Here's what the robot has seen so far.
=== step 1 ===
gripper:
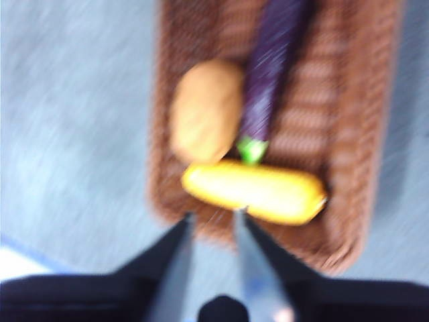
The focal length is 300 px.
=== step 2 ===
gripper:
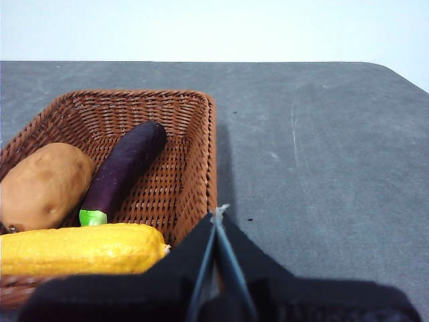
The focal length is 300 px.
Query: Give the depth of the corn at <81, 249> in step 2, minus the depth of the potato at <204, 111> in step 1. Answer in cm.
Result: -5.5 cm
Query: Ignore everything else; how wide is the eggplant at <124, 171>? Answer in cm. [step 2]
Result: 3.8 cm
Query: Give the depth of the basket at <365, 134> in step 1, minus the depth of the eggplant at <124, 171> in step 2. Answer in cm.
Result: -8.5 cm
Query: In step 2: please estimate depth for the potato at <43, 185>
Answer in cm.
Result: 23.0 cm
